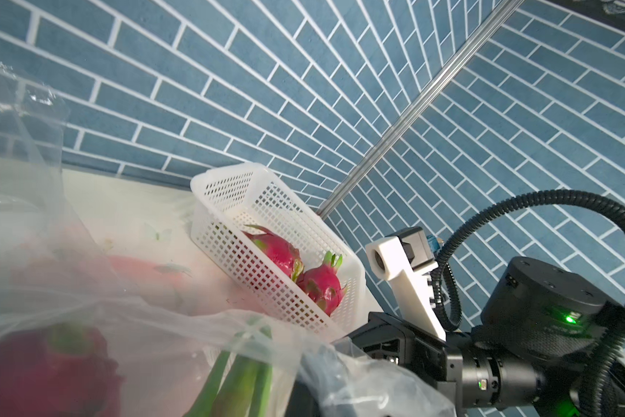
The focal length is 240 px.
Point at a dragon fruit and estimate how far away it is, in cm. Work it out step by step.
Position in the image: (319, 282)
Edge pixels: (316, 267), (344, 295)
Apparent span = sqrt((344 - 316)^2 + (295 - 267)^2) = 40 px
Actual span ≈ 7.0 cm
Depth = focal length * actual span / apparent span = 240 * 7.0 / 40 = 42.0 cm
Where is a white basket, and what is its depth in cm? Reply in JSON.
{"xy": [242, 194], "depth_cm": 54.7}
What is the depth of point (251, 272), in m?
0.389
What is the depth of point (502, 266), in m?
0.616
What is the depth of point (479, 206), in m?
0.657
